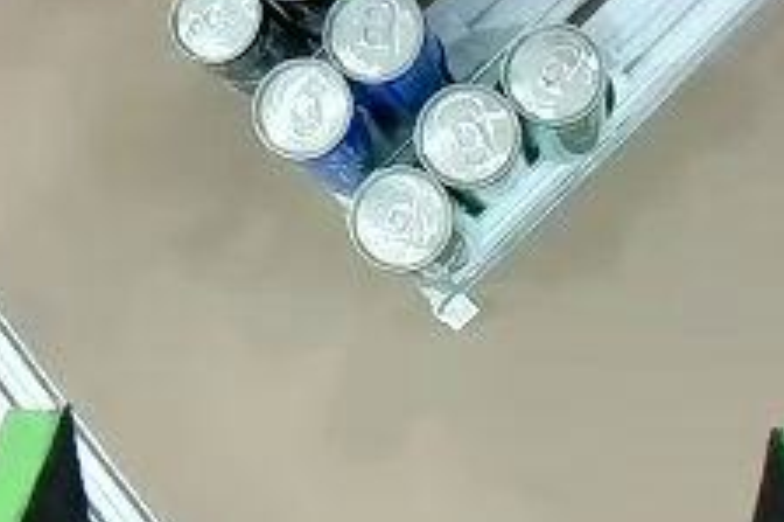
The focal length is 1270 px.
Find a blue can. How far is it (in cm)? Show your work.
Location: (383, 43)
Edge pixels: (350, 79), (424, 26)
Apparent size = sqrt((424 - 350)^2 + (79 - 26)^2) = 91 px
Real size: about 4.6 cm
Depth = focal length * real size / apparent size = 1270 * 4.6 / 91 = 64.2 cm
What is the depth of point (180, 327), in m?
0.770
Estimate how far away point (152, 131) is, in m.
0.797
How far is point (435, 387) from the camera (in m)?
0.737
